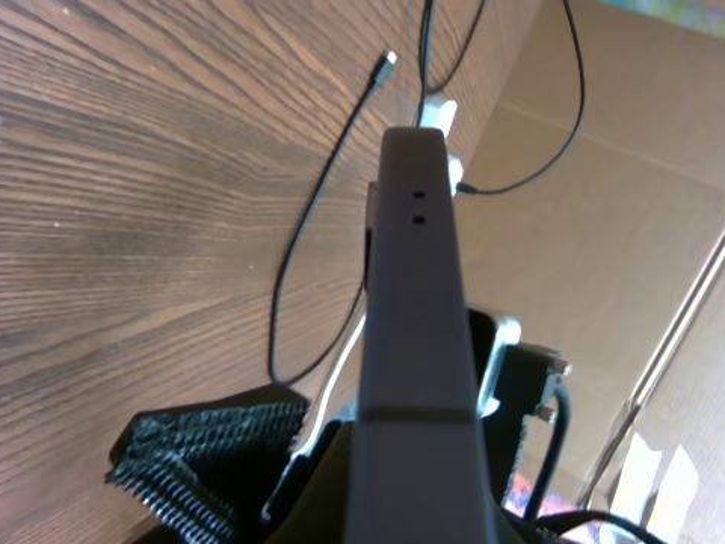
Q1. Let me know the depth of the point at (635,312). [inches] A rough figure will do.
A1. 32in.

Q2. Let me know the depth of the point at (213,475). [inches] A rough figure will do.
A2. 7in.

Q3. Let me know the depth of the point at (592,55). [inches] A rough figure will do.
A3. 32in.

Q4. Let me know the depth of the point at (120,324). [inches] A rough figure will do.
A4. 10in.

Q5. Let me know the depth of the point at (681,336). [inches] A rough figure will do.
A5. 31in.

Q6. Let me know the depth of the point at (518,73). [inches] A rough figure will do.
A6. 34in.

